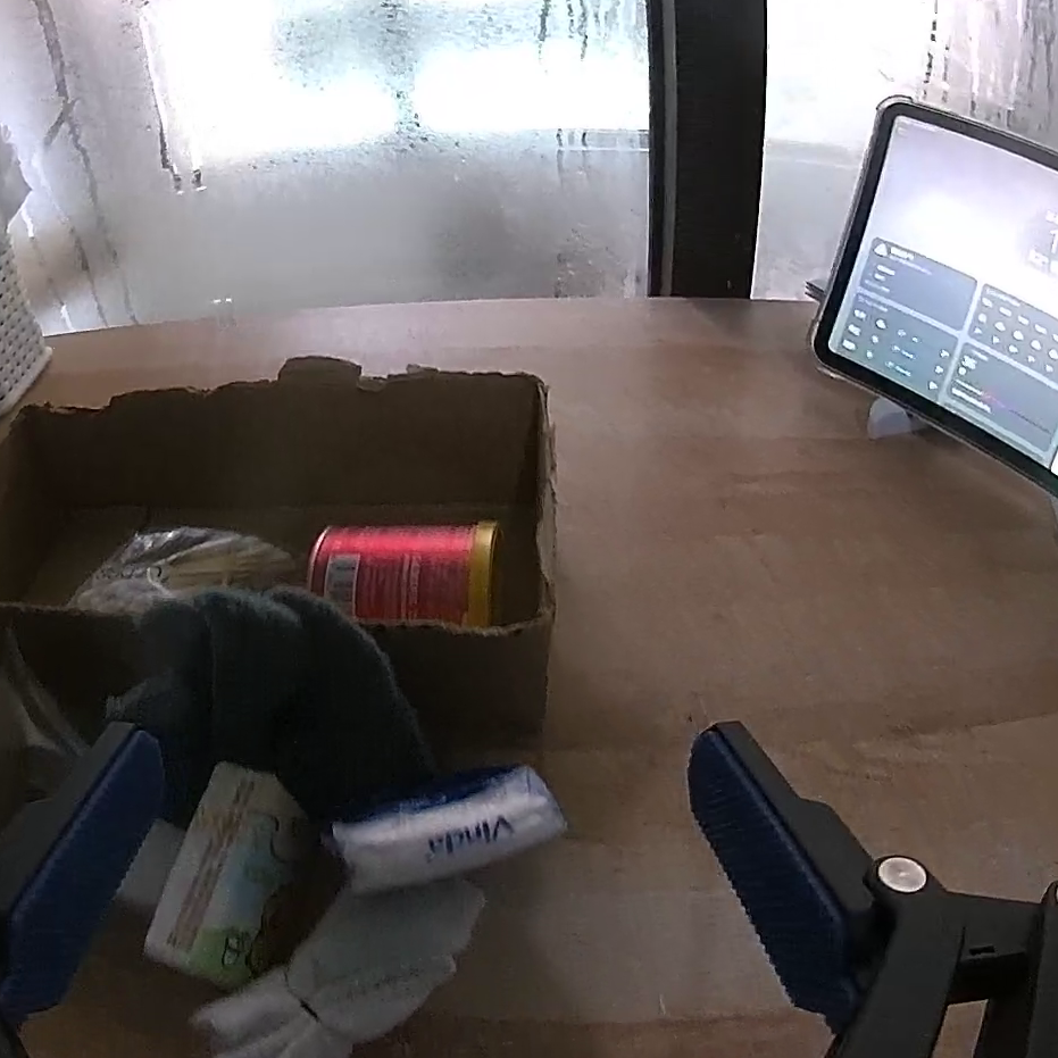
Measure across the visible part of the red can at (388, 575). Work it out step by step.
Actual span ≈ 6.1 cm
Edges: (307, 575), (493, 575)
Span in the image = 493 − 307 = 186 px
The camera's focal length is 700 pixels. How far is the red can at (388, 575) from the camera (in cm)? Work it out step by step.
Distance from the camera = focal length × actual span ÷ span in the image = 700 × 6.1 ÷ 186 = 23.0 cm
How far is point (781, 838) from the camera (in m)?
0.076
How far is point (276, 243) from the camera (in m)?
0.525
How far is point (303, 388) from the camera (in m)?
0.282
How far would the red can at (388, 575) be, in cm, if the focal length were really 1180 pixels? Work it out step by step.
Distance from the camera = focal length × actual span ÷ span in the image = 1180 × 6.1 ÷ 186 = 38.7 cm
